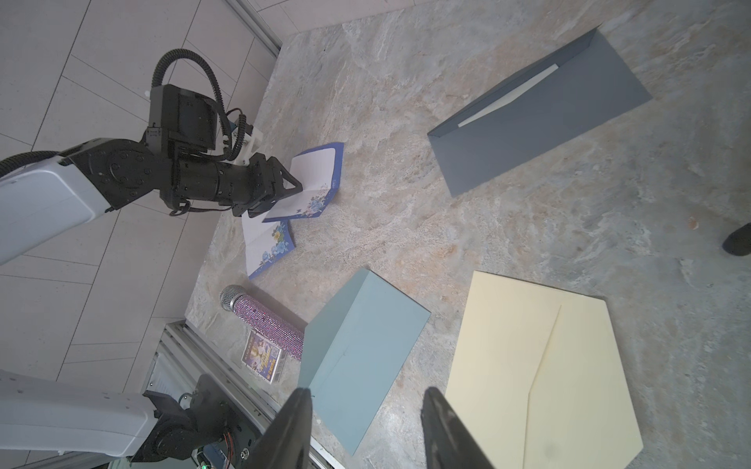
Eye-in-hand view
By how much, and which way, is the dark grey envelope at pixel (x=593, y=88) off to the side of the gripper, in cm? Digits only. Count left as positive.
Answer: -27.3
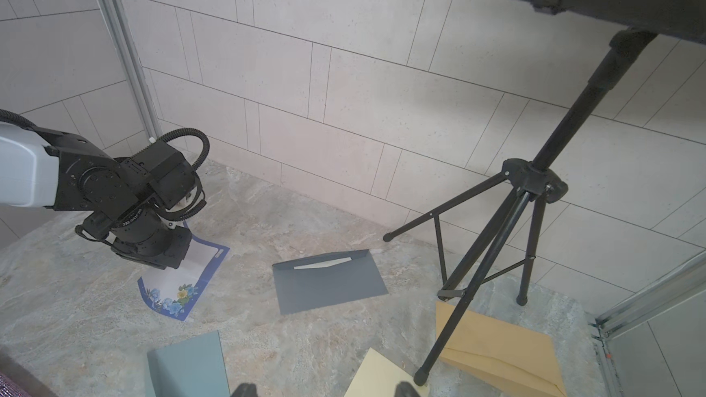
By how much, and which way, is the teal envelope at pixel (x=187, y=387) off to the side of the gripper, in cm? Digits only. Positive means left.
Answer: 20.7
